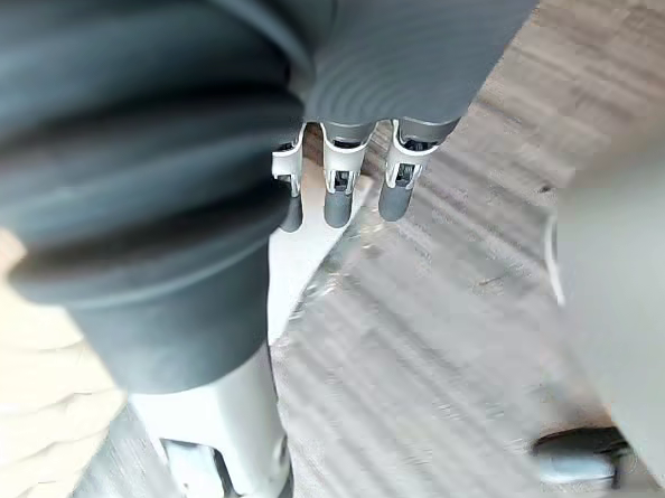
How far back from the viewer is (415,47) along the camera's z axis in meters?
0.08

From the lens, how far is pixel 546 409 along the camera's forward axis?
1.705 ft

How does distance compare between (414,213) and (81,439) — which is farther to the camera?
(81,439)

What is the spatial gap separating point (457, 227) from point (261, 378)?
1.809ft

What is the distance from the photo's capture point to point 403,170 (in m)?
0.15

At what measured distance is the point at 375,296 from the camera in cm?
63.3

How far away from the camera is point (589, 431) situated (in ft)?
1.62

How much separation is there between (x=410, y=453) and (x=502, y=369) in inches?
8.90

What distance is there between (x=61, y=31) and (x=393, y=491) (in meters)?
0.76

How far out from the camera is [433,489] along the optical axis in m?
0.59

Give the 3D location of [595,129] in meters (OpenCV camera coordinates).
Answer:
(0.362, -0.165, 0.490)

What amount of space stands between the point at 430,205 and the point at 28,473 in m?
1.14

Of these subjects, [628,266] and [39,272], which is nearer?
[39,272]

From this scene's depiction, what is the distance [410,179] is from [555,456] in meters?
0.57

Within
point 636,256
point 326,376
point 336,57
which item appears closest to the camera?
point 336,57

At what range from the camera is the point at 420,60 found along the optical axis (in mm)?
84

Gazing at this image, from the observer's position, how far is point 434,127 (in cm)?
11.8

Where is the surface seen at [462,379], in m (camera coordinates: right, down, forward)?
(0.215, 0.217, 0.569)

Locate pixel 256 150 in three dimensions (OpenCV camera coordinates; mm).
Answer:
(-14, -18, 61)

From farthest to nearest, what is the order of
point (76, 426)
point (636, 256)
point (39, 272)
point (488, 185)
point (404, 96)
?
1. point (76, 426)
2. point (488, 185)
3. point (636, 256)
4. point (404, 96)
5. point (39, 272)

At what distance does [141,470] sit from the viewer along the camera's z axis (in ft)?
3.18

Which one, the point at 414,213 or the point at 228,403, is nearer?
the point at 228,403

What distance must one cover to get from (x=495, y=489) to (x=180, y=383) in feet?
2.22
